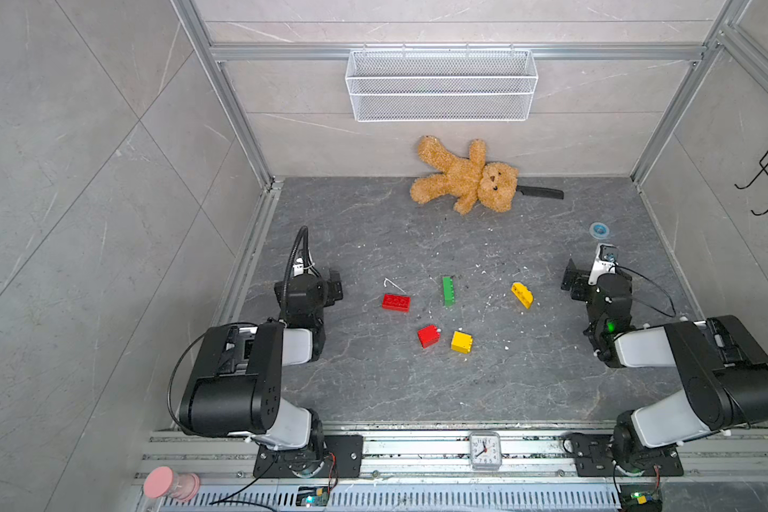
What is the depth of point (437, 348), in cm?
89.2
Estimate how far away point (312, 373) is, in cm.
85.8
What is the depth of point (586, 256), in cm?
105.1
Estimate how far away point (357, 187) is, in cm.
121.2
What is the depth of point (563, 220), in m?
1.135
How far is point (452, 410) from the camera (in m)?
0.809
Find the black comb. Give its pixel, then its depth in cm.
(543, 192), 119.6 cm
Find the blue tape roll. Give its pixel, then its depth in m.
(599, 231), 1.103 m
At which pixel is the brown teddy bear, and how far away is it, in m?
(471, 179), 1.134 m
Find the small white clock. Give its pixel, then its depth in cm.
(486, 449), 74.7 cm
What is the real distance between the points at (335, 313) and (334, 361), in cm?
11.3
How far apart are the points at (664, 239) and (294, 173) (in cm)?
115.6
